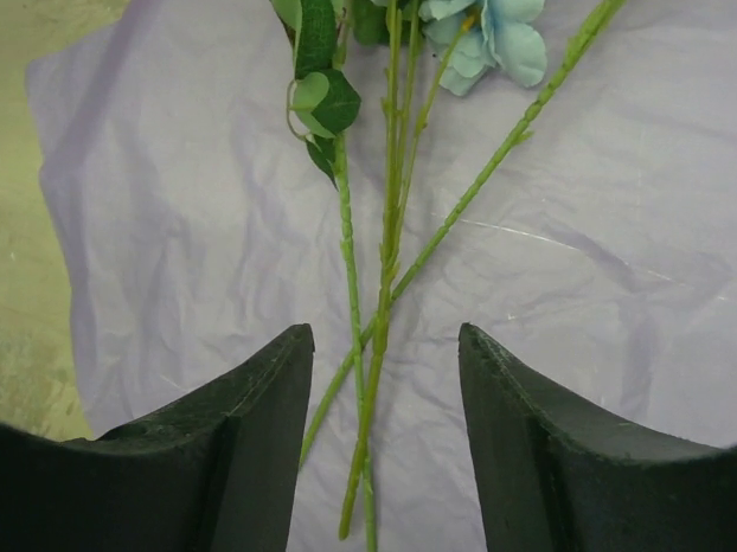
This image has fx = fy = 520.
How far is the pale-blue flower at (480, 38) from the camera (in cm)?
27.2
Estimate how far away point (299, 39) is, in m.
0.235
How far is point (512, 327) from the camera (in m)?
0.272
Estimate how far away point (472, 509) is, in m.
0.281
